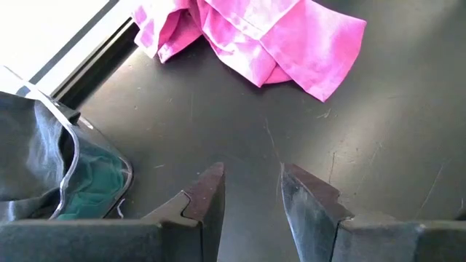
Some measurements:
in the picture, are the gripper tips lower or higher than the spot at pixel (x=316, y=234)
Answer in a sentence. In the picture, the gripper tips appear higher than the spot at pixel (x=316, y=234).
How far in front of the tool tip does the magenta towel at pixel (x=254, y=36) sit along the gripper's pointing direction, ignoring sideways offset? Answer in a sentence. The approach depth from the fingertips to the magenta towel at pixel (x=254, y=36) is about 209 millimeters.
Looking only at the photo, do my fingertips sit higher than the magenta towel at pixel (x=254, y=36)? No.
